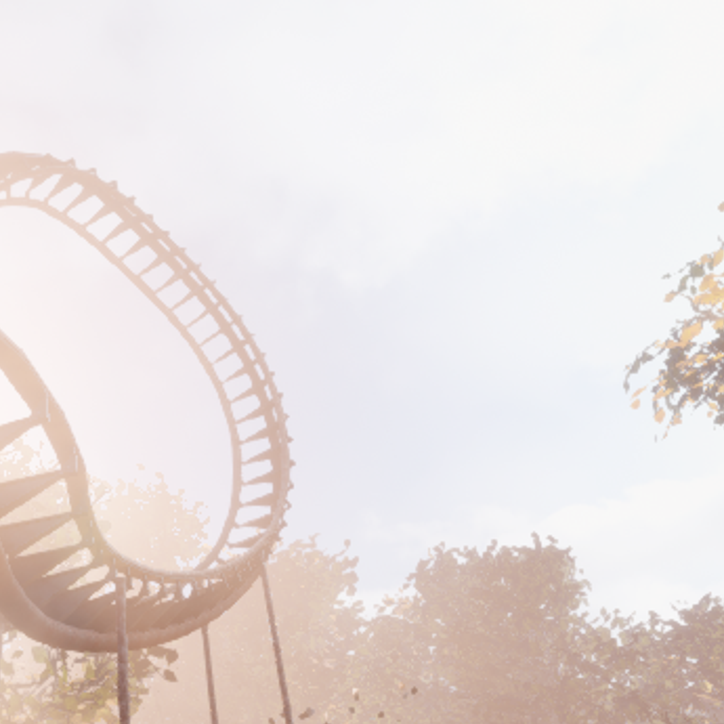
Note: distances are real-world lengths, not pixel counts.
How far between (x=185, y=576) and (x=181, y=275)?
1261 cm

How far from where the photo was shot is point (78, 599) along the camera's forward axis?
9621 mm

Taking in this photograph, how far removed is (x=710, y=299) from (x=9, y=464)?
3009cm

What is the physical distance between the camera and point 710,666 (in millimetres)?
65139

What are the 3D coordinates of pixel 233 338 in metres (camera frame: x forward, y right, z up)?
(24.37, -4.88, 0.82)

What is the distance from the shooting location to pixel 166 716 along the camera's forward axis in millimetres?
57728

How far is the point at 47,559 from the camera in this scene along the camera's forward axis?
8.31 m

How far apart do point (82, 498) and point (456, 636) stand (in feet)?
206

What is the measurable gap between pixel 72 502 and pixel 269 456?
47.9ft

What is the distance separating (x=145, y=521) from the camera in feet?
225

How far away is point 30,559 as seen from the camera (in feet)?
27.1

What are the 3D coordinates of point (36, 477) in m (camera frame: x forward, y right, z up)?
(7.09, -3.68, -1.31)

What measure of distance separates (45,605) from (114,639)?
118 inches

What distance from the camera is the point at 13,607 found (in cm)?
788

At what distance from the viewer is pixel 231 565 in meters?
15.9

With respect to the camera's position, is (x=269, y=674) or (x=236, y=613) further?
(x=236, y=613)

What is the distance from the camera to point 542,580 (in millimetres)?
63190

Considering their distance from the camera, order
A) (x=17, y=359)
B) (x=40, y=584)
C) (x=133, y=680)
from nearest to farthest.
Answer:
(x=17, y=359) < (x=40, y=584) < (x=133, y=680)

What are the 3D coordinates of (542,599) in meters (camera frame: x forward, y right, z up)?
(62.66, 15.33, -21.09)

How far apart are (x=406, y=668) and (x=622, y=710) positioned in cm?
1879

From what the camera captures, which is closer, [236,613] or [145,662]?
[145,662]

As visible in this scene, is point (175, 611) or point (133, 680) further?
point (133, 680)

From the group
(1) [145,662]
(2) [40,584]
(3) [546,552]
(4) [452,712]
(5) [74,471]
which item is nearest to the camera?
(5) [74,471]
